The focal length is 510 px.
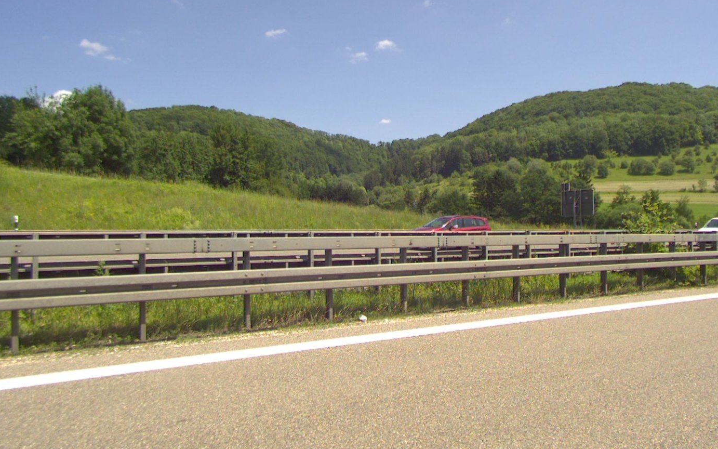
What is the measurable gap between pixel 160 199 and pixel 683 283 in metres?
25.5

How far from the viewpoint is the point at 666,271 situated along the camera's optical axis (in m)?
12.6

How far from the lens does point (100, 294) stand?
5.82 m

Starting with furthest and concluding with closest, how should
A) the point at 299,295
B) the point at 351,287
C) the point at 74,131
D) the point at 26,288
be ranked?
the point at 74,131 → the point at 351,287 → the point at 299,295 → the point at 26,288

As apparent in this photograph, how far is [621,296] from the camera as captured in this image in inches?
369

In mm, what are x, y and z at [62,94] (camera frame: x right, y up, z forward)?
(-29263, 12281, 49839)

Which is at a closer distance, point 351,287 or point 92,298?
point 92,298

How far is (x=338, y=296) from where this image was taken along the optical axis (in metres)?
8.14

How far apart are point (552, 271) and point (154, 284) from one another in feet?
27.7

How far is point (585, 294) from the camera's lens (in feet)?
33.8

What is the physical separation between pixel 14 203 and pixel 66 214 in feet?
8.51

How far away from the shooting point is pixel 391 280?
308 inches

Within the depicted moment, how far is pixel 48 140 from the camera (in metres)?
48.5

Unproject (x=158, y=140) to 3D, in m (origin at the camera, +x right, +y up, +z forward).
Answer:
(-22.48, 9.01, 56.78)

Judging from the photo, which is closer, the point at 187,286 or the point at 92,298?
the point at 92,298

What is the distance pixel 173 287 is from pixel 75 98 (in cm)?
5455

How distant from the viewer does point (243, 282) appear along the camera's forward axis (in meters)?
6.71

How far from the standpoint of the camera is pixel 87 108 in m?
50.7

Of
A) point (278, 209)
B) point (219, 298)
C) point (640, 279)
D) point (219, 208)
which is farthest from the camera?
point (278, 209)

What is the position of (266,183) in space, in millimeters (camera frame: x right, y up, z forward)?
(-12508, 5385, 68619)

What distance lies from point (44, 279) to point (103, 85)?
180 feet

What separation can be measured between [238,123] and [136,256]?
60.7 metres
